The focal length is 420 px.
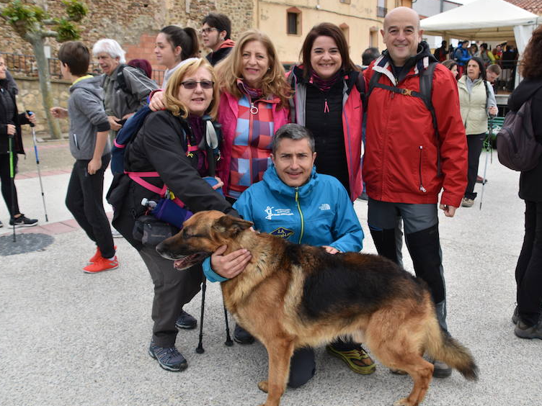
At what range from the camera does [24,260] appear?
4943 millimetres

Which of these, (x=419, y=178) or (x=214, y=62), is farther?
(x=214, y=62)

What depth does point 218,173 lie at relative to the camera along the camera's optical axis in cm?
336

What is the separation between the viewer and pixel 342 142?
3231 millimetres

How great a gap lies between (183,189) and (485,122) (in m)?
6.28

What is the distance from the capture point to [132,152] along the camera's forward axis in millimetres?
2826

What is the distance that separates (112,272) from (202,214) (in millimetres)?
2623

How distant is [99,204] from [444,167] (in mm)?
3406

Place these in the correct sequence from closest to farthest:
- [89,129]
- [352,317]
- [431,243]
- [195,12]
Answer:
1. [352,317]
2. [431,243]
3. [89,129]
4. [195,12]

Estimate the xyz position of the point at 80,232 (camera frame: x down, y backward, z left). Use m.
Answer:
(0.40, -5.90, 2.58)

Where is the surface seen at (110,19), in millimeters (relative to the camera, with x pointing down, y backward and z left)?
(-9967, -23472, 8689)

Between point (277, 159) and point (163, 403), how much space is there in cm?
172

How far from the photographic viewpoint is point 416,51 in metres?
2.97

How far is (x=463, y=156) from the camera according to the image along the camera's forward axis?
9.37ft

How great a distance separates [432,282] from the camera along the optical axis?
119 inches

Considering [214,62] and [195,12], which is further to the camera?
[195,12]

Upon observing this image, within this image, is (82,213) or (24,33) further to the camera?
(24,33)

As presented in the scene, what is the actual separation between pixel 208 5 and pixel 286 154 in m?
28.0

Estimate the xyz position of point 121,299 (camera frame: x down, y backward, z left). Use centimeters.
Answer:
(91, -408, 140)

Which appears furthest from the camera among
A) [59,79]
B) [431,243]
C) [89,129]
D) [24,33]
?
[59,79]

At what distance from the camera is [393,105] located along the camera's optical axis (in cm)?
292

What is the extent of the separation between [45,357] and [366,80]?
3.17 m

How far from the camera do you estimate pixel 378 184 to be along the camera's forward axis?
122 inches
